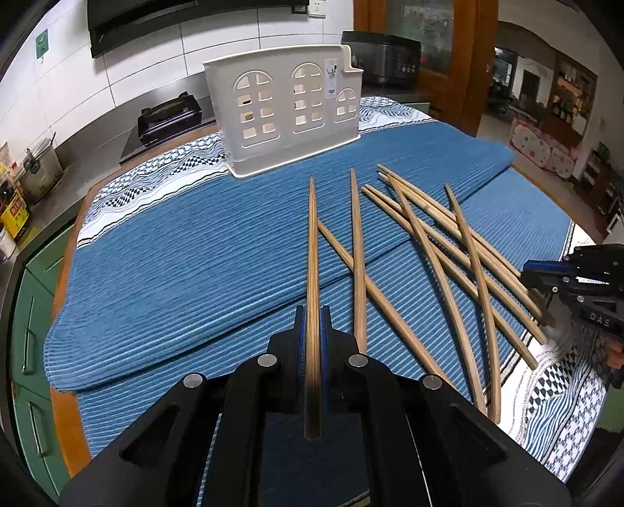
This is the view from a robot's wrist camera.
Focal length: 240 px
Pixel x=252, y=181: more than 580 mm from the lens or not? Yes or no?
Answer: no
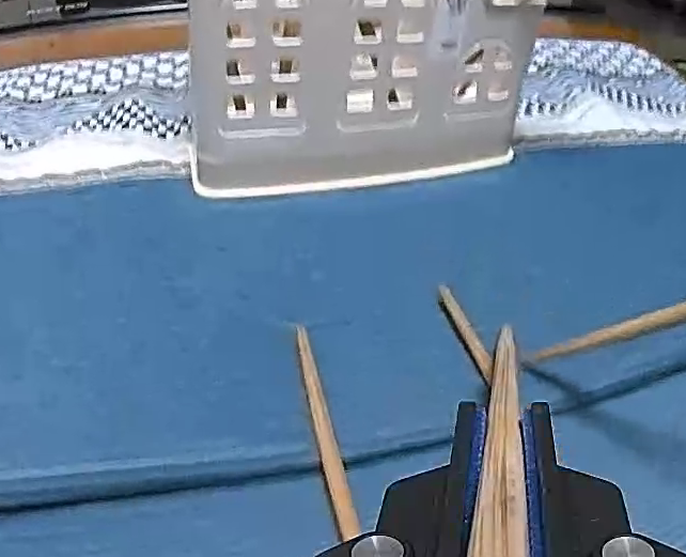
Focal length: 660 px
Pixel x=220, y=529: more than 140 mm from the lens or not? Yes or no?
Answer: yes
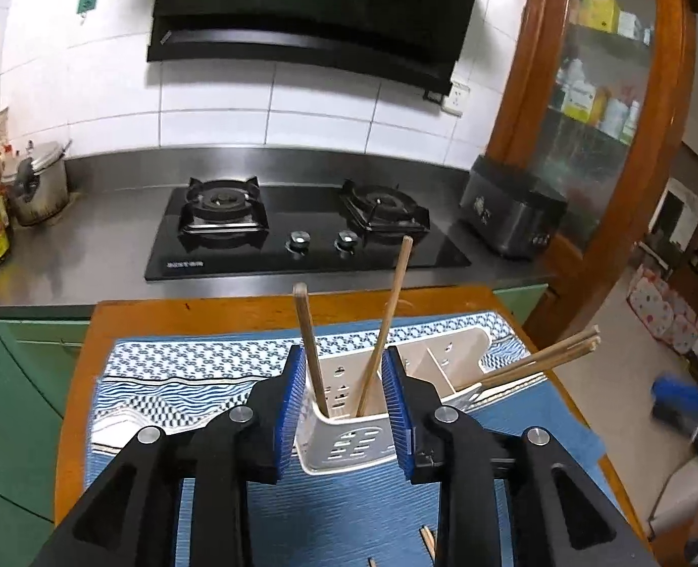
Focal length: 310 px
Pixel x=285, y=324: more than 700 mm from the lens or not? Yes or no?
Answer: no
